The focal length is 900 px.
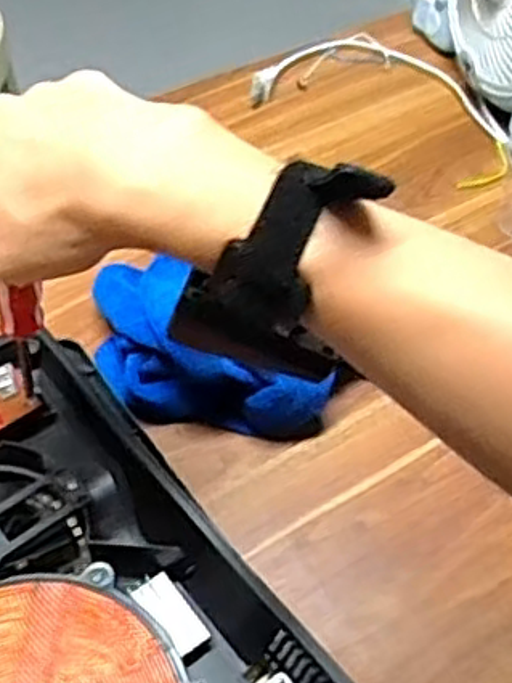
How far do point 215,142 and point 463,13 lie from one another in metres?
0.607

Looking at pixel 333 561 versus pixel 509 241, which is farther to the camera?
pixel 509 241

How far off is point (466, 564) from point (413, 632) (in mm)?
60

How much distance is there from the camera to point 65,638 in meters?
0.463

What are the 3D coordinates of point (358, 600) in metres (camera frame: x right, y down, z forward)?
(0.061, 0.152, 0.536)

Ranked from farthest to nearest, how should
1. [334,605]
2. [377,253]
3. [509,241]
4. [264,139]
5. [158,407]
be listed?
[264,139] → [509,241] → [158,407] → [334,605] → [377,253]

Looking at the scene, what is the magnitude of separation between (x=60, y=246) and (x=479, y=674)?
1.119ft

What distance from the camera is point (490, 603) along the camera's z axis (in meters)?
0.543

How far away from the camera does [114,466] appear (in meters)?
0.551

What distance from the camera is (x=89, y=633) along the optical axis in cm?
46.4

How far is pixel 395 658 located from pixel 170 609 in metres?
0.131

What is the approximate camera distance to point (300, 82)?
858 millimetres

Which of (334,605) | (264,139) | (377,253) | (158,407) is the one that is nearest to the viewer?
(377,253)

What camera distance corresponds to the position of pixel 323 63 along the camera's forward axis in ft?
2.899

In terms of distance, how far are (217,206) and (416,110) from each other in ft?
1.898

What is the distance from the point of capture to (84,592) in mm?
477

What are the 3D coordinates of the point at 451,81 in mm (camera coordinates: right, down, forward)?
(192, -255, 862)

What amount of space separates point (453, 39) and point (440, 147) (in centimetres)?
13.8

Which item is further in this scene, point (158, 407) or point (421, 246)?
point (158, 407)

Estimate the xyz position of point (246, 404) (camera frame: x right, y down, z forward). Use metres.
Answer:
(-0.006, 0.040, 0.584)

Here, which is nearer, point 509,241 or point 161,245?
point 161,245

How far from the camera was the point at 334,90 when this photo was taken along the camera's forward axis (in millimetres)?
857

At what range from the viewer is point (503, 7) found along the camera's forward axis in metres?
0.776
